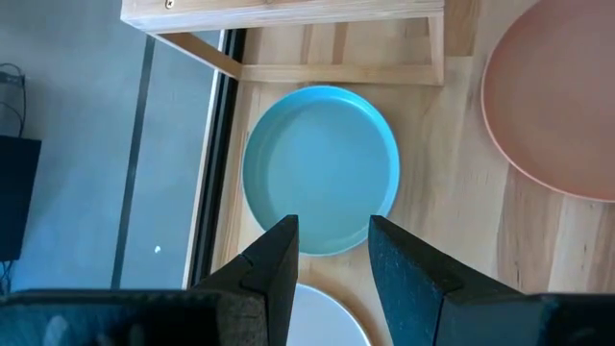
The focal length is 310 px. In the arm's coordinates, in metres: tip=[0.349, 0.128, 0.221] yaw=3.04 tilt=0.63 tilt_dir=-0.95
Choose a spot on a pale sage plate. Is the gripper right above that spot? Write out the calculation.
Pale sage plate: pixel (320, 168)
Going straight down, the gripper lands at: (419, 216)
Gap right in the picture ≈ -0.105 m
Gap up in the picture ≈ 0.054 m
Picture right, in the arm's axes = (cos(yaw), sin(yaw)) = (cos(3.04), sin(3.04)) = (-0.995, 0.101)
Picture up, in the arm's axes = (-sin(yaw), cos(yaw)) = (-0.101, -0.995)
Move = gap right × picture right + gap up × picture up = -0.105 × (-0.995, 0.101) + 0.054 × (-0.101, -0.995) = (0.099, -0.064) m
Target = tip + move = (0.349, 0.128) + (0.099, -0.064) = (0.448, 0.064) m
Length of the move = √(0.099² + (-0.064)²) = 0.118 m
Lined up (within 0.02 m)? 0.118 ≥ 0.02, so no
